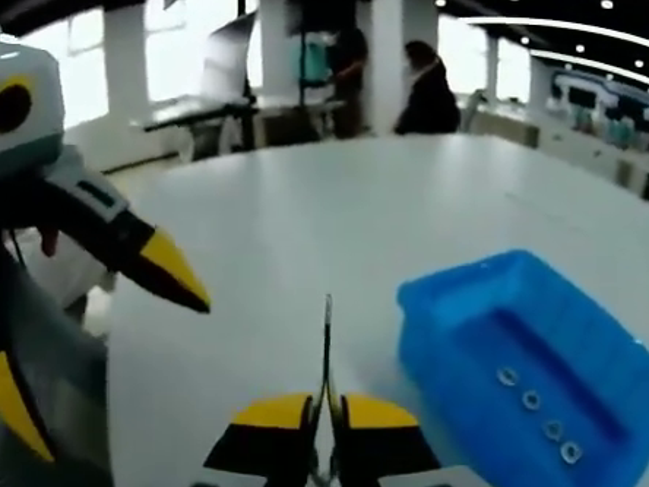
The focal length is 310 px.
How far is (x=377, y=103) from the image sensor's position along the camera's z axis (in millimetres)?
3792

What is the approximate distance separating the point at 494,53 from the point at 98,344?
6138 millimetres

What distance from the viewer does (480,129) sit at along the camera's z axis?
2.892m

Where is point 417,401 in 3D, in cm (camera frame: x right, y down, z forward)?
(5.5, 9.3, 16.0)

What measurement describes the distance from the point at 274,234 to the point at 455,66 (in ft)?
16.913

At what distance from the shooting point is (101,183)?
0.140 metres

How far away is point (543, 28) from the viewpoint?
3264mm

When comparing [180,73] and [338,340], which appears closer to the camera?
[338,340]

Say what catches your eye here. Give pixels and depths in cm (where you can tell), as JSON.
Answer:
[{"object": "tweezers", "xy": [326, 344]}, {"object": "container", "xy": [480, 272], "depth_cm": 19.1}]

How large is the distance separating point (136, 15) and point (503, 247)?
4.414 meters

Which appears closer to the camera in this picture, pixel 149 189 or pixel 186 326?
pixel 186 326

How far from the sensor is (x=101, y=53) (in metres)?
2.552

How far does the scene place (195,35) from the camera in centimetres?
299.1

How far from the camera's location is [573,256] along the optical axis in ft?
0.951

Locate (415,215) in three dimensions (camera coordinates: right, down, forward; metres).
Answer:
(0.116, -0.035, 0.380)

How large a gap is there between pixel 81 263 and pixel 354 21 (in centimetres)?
183.9

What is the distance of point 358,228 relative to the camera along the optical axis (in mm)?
348
